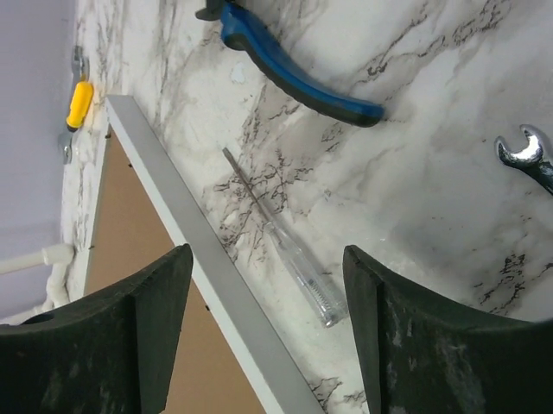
Question: Is the robot's tool lined up with the screwdriver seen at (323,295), allowing 0.031 m of error?
Answer: Nope

Question: do i go right to grab the brown fibreboard backing?
Answer: Nope

Question: How much reach is still needed along the approach axis to get level with the blue-handled pliers (metres)?
Answer: Around 0.101 m

Question: Would the gripper have to move left or right to meet the blue-handled pliers?
Answer: Left

